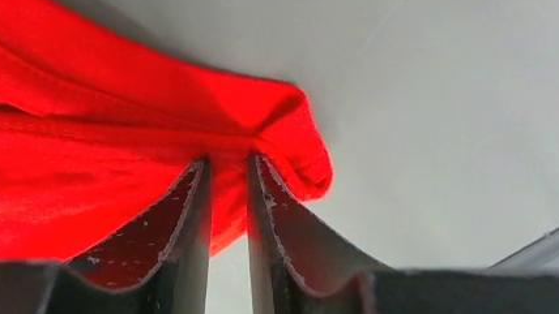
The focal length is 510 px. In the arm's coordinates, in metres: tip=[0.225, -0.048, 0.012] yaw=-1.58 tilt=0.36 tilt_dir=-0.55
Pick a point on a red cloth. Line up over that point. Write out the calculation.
Red cloth: at (72, 125)
Where the gripper would land: (228, 163)
Offset right in the picture ≈ -0.040 m
Offset up in the picture ≈ 0.022 m
Picture right, in the arm's axes = (cos(yaw), sin(yaw)) = (cos(-1.58), sin(-1.58)) = (-0.009, -1.000)
Picture up, in the arm's axes = (-sin(yaw), cos(yaw)) = (1.000, -0.009)
Move = offset right * picture right + offset up * picture up = -0.040 * (-0.009, -1.000) + 0.022 * (1.000, -0.009) = (0.022, 0.040) m
Target = tip + move = (0.225, -0.048) + (0.022, 0.040) = (0.247, -0.008) m
Distance to move = sqrt(0.022^2 + 0.040^2) = 0.046 m
Already lined up (within 0.02 m)? 0.046 >= 0.02, so no
